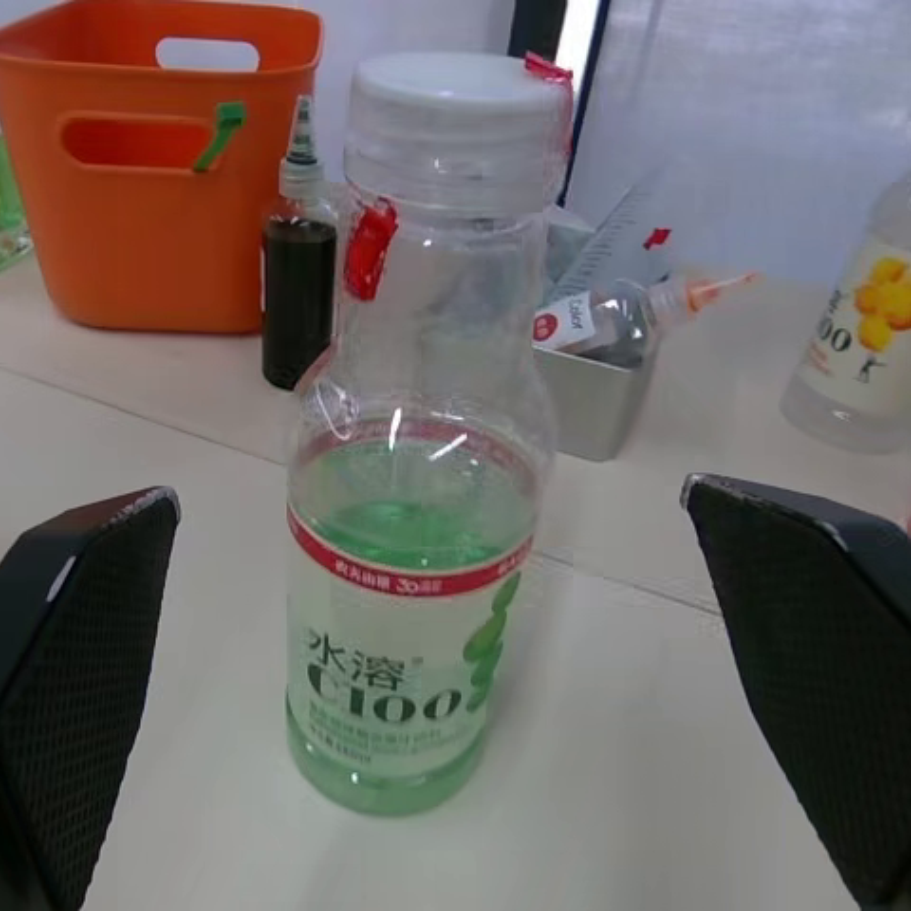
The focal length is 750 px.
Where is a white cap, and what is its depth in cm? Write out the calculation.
Pixel: (450, 131)
Edges: (347, 121), (563, 143)
Span in the image = √((563 − 347)² + (143 − 121)²) = 217 px
True span ≈ 3.7 cm
Depth = focal length × true span ÷ span in the image = 750 × 3.7 ÷ 217 = 12.8 cm
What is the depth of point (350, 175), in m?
0.130
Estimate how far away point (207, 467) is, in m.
0.347
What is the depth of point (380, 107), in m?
0.117
